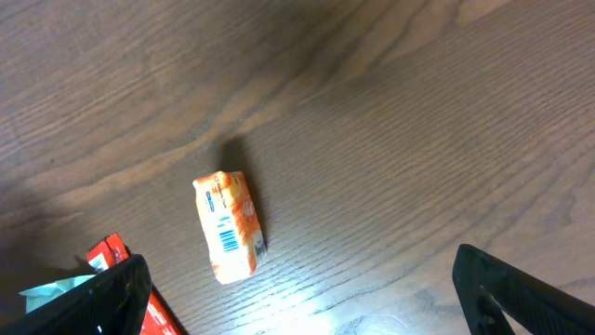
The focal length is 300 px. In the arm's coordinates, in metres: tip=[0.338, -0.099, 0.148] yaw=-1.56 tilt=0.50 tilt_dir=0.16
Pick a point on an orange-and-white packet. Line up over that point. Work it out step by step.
Orange-and-white packet: pixel (230, 223)
Going straight down, the gripper lands at: (311, 220)
Gap right in the image ~ -0.054 m
Gap up in the image ~ 0.003 m
Image right, in the arm's axes = (cos(yaw), sin(yaw)) = (cos(-1.56), sin(-1.56)) = (0.011, -1.000)
Image up, in the arm's axes = (-sin(yaw), cos(yaw)) = (1.000, 0.011)
Move = gap right * image right + gap up * image up = -0.054 * (0.011, -1.000) + 0.003 * (1.000, 0.011) = (0.002, 0.054) m
New position = tip + move = (0.338, -0.099) + (0.002, 0.054) = (0.340, -0.045) m
Length of the move = sqrt(0.002**2 + 0.054**2) = 0.054 m
Lined up to begin with (within 0.02 m)? 0.054 >= 0.02, so no
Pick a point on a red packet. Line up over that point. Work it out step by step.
Red packet: pixel (108, 254)
Going straight down, the gripper lands at: (311, 220)
Gap right in the image ~ -0.180 m
Gap up in the image ~ -0.033 m
Image right, in the arm's axes = (cos(yaw), sin(yaw)) = (cos(-1.56), sin(-1.56)) = (0.011, -1.000)
Image up, in the arm's axes = (-sin(yaw), cos(yaw)) = (1.000, 0.011)
Move = gap right * image right + gap up * image up = -0.180 * (0.011, -1.000) + (-0.033) * (1.000, 0.011) = (-0.035, 0.180) m
New position = tip + move = (0.338, -0.099) + (-0.035, 0.180) = (0.303, 0.081) m
Length of the move = sqrt((-0.035)**2 + 0.180**2) = 0.183 m
Lined up to begin with (within 0.02 m)? 0.183 >= 0.02, so no
